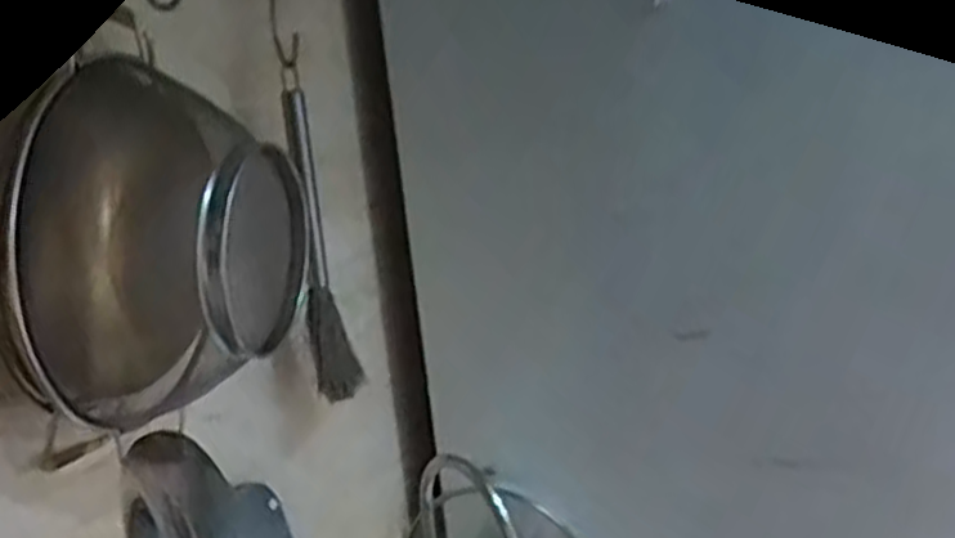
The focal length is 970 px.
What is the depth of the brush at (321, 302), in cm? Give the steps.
Edges: (282, 71), (352, 397)
Physical span across the line of sight: about 23.4 cm
Apparent span = sqrt((352 - 282)^2 + (397 - 71)^2) = 333 px
Distance from the camera = focal length * physical span / apparent span = 970 * 23.4 / 333 = 68.2 cm
